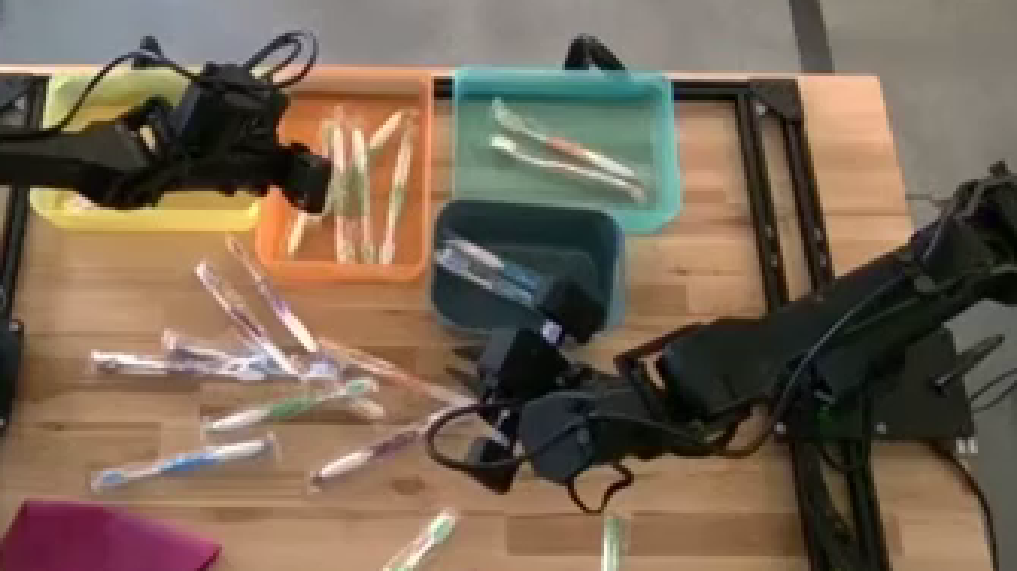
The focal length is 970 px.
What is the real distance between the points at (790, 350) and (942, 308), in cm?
19.6
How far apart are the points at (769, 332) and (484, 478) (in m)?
0.245
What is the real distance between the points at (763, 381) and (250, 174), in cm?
51.7
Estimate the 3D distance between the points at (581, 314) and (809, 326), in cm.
19.9
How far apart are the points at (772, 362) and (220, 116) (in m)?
0.499
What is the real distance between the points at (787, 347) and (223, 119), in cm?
50.2
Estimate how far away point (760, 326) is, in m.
0.686
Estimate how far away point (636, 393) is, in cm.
70.1
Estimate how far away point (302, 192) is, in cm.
94.9
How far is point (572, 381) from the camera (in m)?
0.765
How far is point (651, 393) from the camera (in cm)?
69.6
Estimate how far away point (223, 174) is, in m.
0.942
